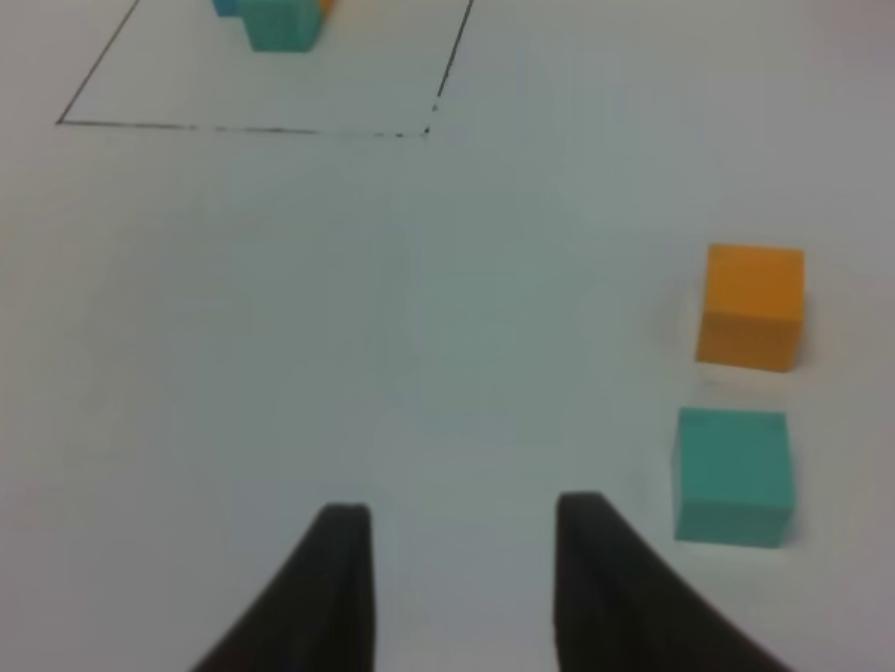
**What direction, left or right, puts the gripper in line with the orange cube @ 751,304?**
Going by the photo, right.

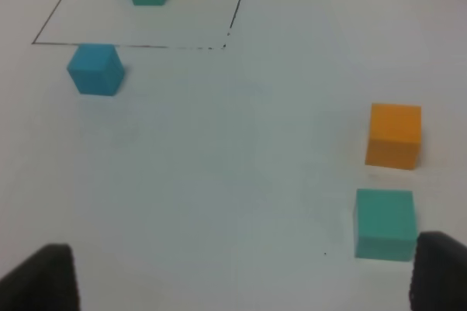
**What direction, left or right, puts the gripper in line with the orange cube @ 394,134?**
Going by the photo, right.

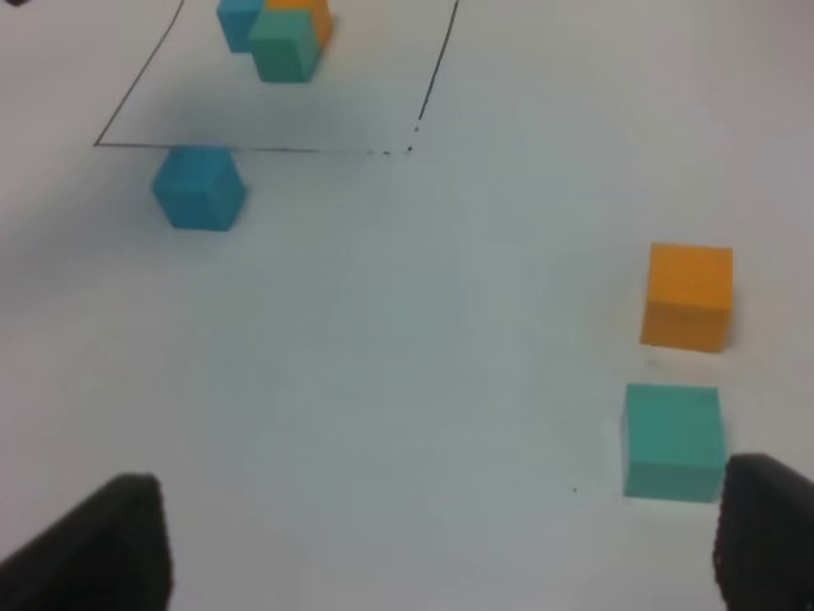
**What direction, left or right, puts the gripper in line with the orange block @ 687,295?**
Going by the photo, right.

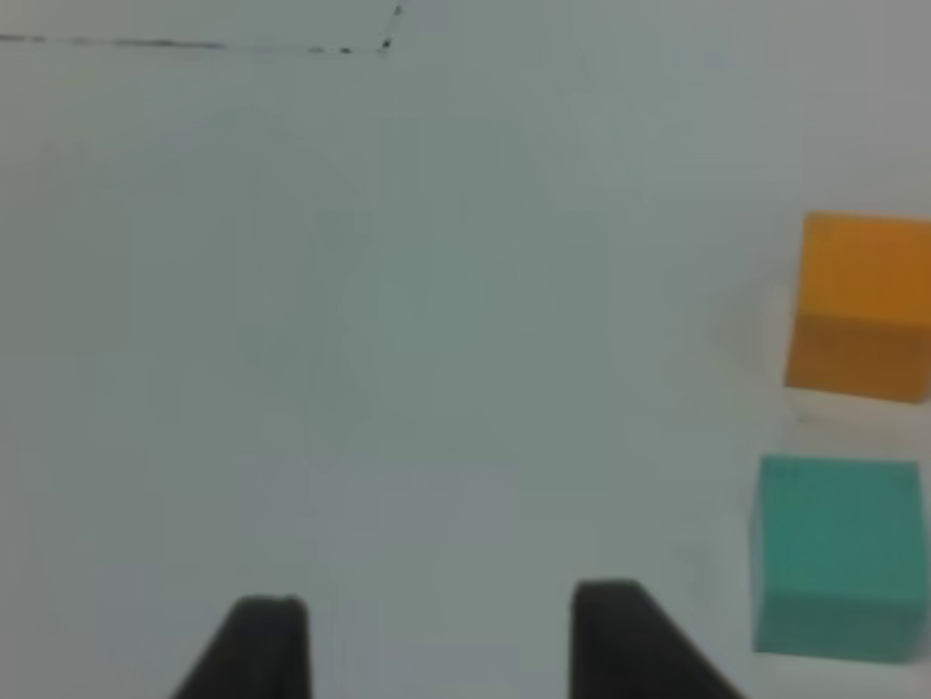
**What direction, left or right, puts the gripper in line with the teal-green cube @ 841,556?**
Going by the photo, right.

